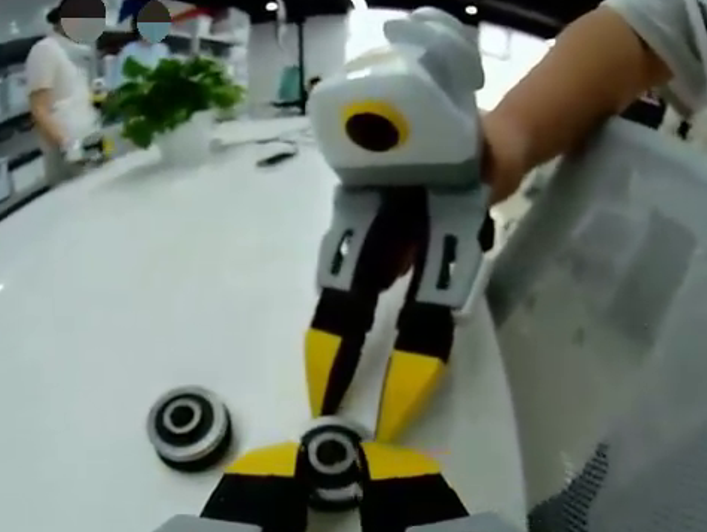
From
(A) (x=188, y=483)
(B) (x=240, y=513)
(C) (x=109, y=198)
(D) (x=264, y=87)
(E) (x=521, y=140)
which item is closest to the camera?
(B) (x=240, y=513)

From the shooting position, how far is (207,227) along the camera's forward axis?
34.6 centimetres

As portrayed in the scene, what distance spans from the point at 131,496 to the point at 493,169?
26.9 cm

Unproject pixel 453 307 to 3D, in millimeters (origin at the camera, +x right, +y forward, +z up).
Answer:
(43, 130, -17)

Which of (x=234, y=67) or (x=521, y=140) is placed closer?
(x=521, y=140)

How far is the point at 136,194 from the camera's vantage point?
498 millimetres

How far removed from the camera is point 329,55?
431.3 centimetres

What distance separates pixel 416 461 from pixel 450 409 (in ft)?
0.271

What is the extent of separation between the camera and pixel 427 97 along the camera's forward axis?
4.29 inches

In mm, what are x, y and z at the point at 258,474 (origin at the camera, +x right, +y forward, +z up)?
(-26, 72, -59)

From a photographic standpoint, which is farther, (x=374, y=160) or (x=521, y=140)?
(x=521, y=140)

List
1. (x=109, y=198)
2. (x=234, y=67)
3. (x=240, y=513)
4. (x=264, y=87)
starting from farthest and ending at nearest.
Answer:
(x=264, y=87) → (x=234, y=67) → (x=109, y=198) → (x=240, y=513)

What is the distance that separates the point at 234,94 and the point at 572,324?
0.768 metres

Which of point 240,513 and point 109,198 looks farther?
point 109,198

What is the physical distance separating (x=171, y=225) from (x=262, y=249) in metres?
0.156

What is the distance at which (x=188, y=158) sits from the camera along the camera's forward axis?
68.6cm

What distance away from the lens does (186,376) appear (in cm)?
16.3

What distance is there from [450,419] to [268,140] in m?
0.907

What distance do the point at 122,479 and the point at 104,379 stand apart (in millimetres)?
77

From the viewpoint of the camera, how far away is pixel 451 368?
18.2cm

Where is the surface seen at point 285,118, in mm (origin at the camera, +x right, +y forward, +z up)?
(-353, 1562, 808)

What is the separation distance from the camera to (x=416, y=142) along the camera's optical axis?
12.6cm

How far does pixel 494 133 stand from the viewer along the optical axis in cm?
18.5
